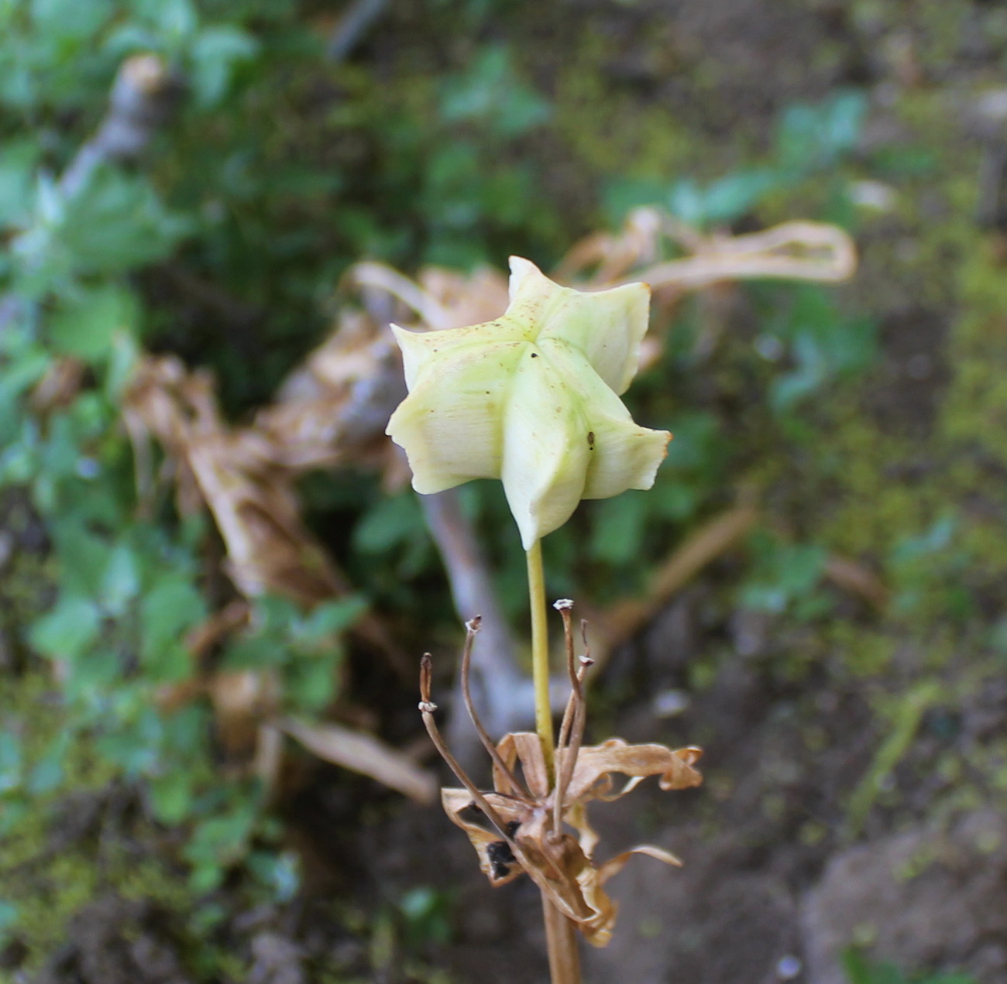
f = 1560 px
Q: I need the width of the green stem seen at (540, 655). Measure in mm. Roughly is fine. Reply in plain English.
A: About 2 millimeters, judging by the image.
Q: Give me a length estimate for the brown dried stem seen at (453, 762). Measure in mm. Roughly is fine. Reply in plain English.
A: My estimate is 25 millimeters.
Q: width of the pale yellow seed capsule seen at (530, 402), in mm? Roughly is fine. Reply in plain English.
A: About 28 millimeters across.
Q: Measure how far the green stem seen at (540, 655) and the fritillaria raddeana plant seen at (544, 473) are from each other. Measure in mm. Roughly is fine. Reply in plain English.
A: Best guess: 26 millimeters.
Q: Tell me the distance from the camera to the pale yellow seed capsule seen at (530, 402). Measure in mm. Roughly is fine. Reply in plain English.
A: Maybe 161 millimeters.
